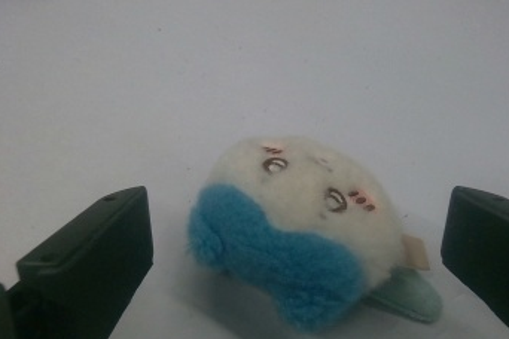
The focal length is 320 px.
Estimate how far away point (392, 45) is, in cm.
20.1
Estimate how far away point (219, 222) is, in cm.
9.1
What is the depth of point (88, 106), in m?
0.15
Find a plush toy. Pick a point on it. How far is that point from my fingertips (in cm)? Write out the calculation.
Where the fingertips would meet: at (285, 197), depth ≈ 11.2 cm
Plush toy: at (293, 225), depth ≈ 8.6 cm
Ahead = object depth - fingertip depth = 8.6 - 11.2 = -2.6 cm
Right of the fingertips ≈ 0.0 cm
Down from the fingertips ≈ 0.6 cm
Distance = √(ahead² + right² + down²) = √((-2.6)² + 0.0² + 0.6²) = 2.7 cm
